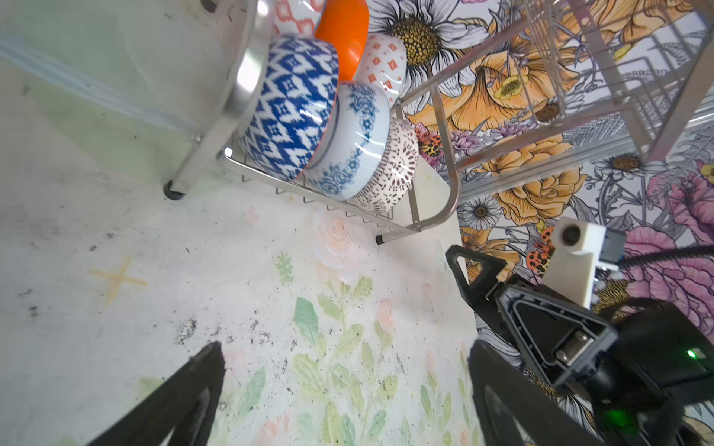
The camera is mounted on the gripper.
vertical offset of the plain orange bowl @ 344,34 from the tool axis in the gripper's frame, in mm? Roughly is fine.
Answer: The up/down move of the end effector in its own frame that lines it up with the plain orange bowl @ 344,34 is 127 mm up.
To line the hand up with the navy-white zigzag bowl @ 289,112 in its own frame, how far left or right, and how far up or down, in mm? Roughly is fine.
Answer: You'd move 38 mm to the left and 70 mm up.
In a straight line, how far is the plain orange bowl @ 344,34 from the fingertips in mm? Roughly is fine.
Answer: I estimate 279 mm.
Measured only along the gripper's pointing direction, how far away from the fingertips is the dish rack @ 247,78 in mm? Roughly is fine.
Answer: 95 mm along the approach axis.
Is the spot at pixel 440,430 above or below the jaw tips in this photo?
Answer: In the photo, the spot at pixel 440,430 is below the jaw tips.
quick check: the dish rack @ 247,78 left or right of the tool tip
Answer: Left for the dish rack @ 247,78.
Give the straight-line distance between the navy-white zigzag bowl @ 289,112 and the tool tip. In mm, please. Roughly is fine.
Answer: I'd put it at 145 mm.
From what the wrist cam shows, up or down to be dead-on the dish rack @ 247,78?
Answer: Up from the camera's view.
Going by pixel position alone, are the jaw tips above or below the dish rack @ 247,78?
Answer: In the shot, the jaw tips are below the dish rack @ 247,78.
